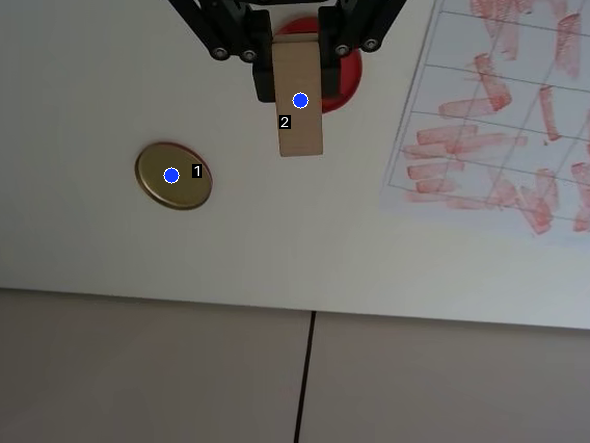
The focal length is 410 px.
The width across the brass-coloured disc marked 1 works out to 6.8 centimeters.
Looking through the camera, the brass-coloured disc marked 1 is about 34.4 centimeters away.
